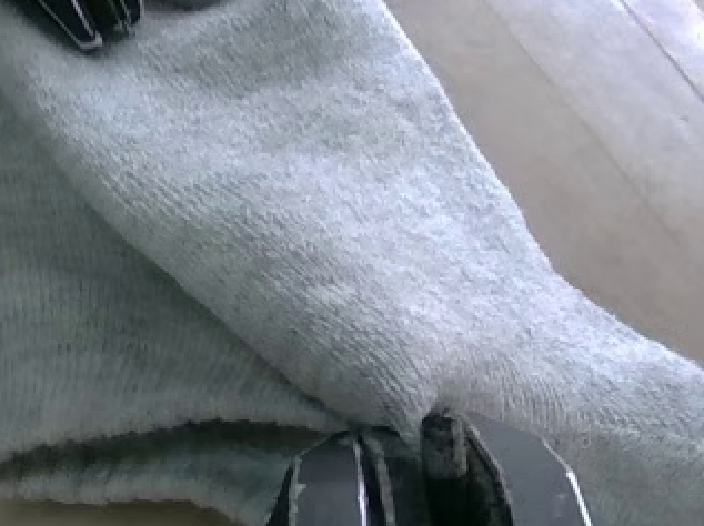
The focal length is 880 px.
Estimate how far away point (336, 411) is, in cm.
9.9
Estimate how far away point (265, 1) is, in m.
0.144
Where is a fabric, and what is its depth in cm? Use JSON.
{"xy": [236, 236], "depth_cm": 10.4}
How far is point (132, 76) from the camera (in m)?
0.132
